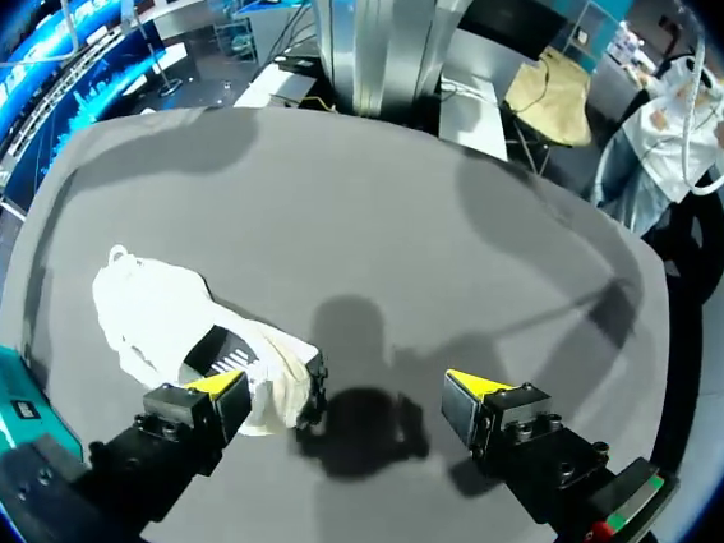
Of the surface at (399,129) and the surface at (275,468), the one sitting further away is the surface at (399,129).
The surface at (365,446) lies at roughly 222 mm from the camera.
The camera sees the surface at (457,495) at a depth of 204 mm.
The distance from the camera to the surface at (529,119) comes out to 1055 mm.
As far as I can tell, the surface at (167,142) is 325 mm from the camera.
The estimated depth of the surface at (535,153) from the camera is 1328 mm.
